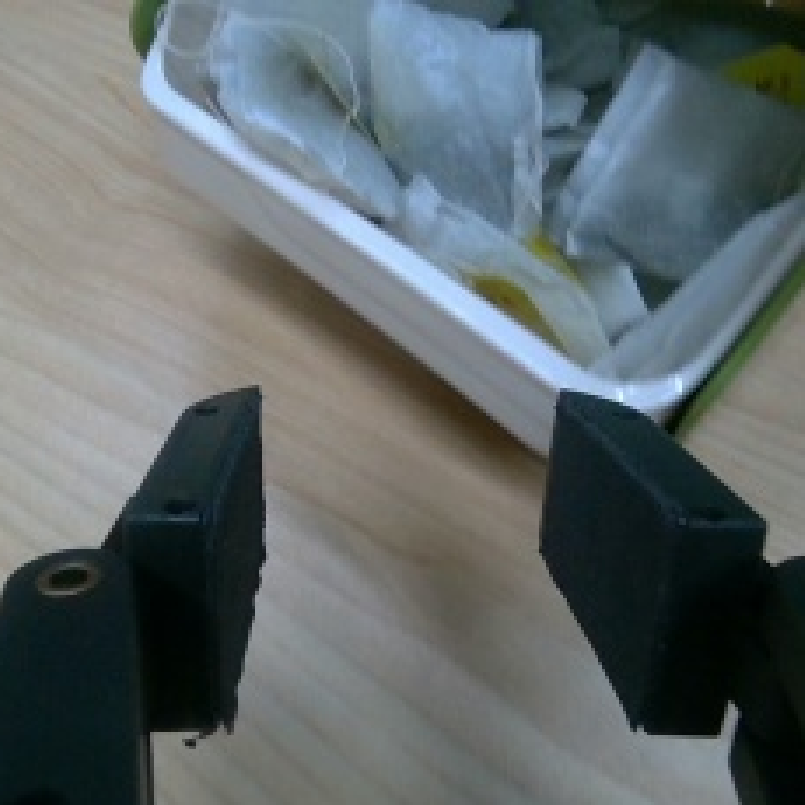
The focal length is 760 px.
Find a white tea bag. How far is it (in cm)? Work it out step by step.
Pixel: (705, 148)
Edge pixels: (647, 270), (745, 88)
Apparent size = √((745 - 647)² + (270 - 88)²) = 207 px
Physical size ≈ 4.2 cm
Depth = focal length × physical size / apparent size = 760 × 4.2 / 207 = 15.4 cm
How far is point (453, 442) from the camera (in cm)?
18.9
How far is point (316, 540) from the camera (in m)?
0.17
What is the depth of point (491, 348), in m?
0.14
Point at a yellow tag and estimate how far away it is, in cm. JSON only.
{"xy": [768, 71], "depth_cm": 16.3}
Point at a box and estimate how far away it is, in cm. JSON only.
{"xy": [470, 341], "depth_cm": 14.4}
